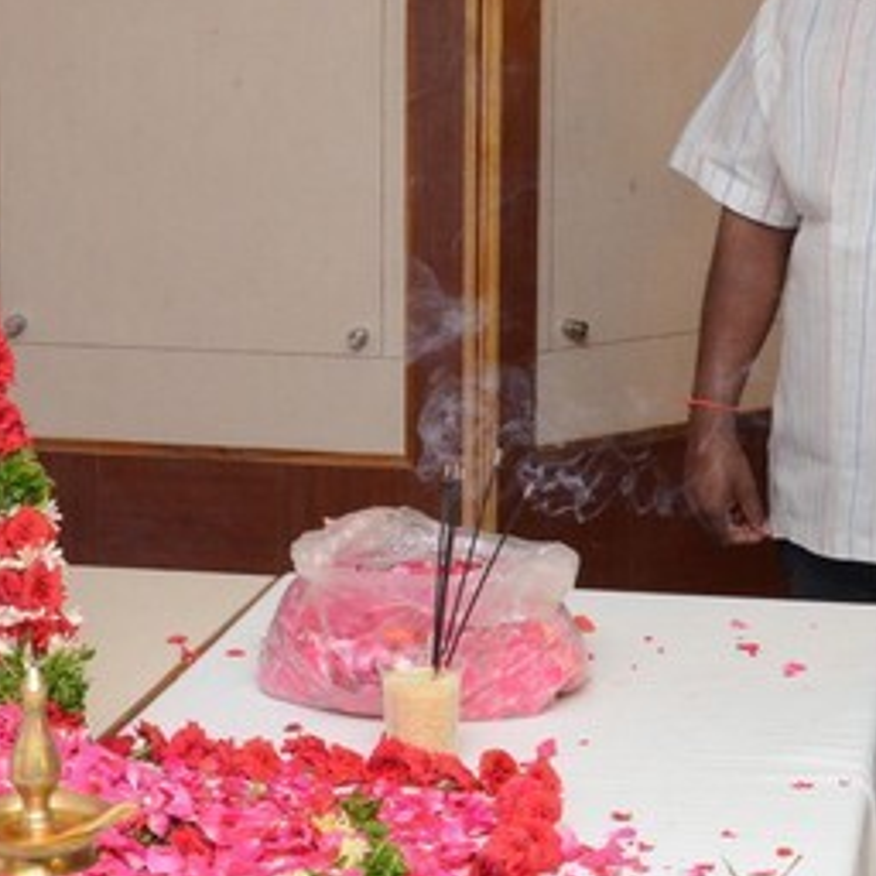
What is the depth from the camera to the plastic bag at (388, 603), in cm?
232.2
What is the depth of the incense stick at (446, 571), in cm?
223.8
